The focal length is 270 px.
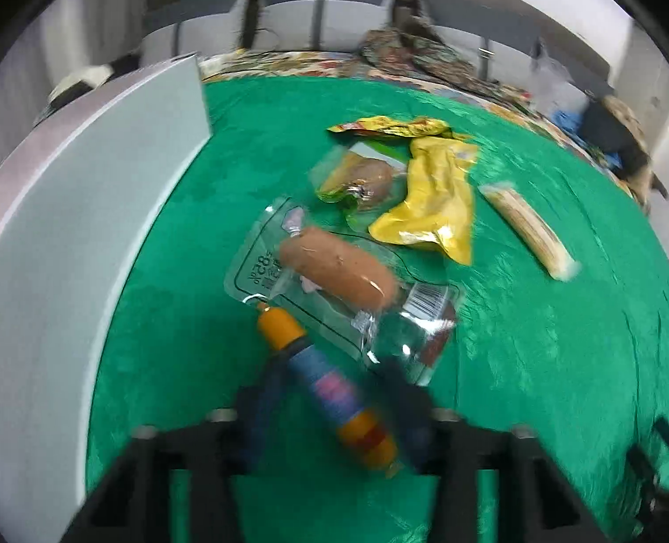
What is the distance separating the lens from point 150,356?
0.120 meters

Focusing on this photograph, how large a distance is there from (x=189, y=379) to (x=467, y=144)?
0.292 meters

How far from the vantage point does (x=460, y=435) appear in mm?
63

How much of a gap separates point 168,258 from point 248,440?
0.136 m

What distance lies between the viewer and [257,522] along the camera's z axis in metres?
0.080

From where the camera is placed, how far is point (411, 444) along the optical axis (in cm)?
6.9

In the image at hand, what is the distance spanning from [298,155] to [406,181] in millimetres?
95

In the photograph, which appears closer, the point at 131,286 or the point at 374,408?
the point at 374,408

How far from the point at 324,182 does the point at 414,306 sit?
95 mm

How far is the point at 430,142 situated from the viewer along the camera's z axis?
8.96 inches

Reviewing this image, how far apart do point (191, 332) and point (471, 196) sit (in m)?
0.207

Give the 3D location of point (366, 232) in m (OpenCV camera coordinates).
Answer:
(0.020, -0.024, 0.165)

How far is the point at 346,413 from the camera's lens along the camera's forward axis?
95mm

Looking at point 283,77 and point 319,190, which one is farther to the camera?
point 283,77

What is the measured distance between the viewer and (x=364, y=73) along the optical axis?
2.061 feet

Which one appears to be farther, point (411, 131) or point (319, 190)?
point (411, 131)

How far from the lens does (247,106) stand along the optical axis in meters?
0.293

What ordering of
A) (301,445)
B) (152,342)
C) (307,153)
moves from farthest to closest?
1. (307,153)
2. (152,342)
3. (301,445)

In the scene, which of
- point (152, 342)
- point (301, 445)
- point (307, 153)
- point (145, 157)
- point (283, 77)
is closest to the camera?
point (301, 445)

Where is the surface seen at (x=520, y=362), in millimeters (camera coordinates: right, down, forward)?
(113, 52, 130)

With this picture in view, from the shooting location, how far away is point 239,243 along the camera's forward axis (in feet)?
0.545

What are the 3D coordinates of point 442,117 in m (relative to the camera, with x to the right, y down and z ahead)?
(0.148, -0.216, 0.312)

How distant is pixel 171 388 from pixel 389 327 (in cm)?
11.6
